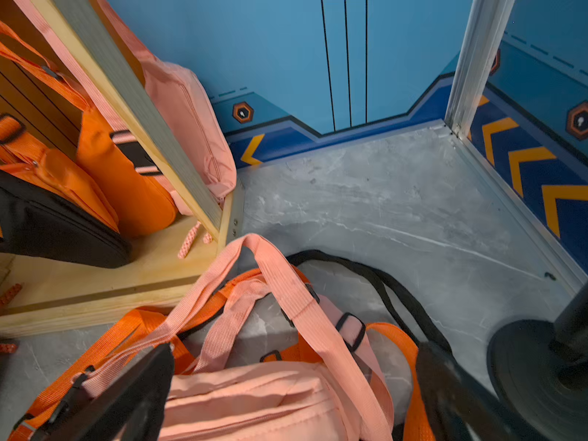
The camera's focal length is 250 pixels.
Query: How much left-right adjustment before the fingers are lined up with the pink bag at pixel (248, 401)? I need it in inches. A rough figure will do. Don't use digits.
Result: Two inches left.
Query: gripper pushed 6.6 inches where it points... still short of the pink bag at pixel (248, 401)?
Result: No.
Query: Tell me whether the pink bag at pixel (248, 401) is above or below the gripper axis in the wrist view, and how far. I need it in inches. A rough figure will do. Don't use digits.
Result: Six inches down.
